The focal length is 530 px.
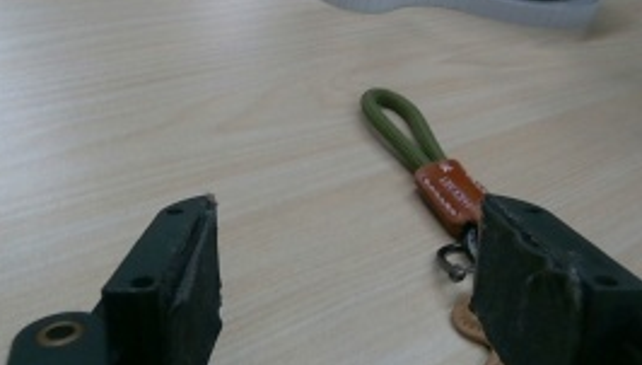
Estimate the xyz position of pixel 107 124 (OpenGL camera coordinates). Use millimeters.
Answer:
(-94, 25, -229)

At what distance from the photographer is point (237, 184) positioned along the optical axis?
0.706 ft

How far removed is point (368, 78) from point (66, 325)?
0.265m

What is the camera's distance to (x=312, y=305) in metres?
0.174

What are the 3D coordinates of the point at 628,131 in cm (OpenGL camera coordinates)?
(18.3, 3.0, -31.6)

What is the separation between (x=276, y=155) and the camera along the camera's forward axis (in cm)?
23.5

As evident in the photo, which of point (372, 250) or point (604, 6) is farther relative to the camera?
point (604, 6)

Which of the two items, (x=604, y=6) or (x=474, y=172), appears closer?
(x=474, y=172)

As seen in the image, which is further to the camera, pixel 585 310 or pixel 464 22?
pixel 464 22

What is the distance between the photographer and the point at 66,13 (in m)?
0.311

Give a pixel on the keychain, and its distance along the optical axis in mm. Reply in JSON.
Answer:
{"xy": [445, 187], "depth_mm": 212}

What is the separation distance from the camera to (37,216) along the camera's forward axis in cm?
18.0

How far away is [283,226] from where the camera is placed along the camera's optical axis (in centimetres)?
20.2

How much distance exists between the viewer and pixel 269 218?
0.667 ft

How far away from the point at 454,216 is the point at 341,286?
0.175 feet

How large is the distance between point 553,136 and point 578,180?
0.130ft

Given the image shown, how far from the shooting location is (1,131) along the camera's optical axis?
0.211 m

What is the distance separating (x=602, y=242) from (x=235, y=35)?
233mm
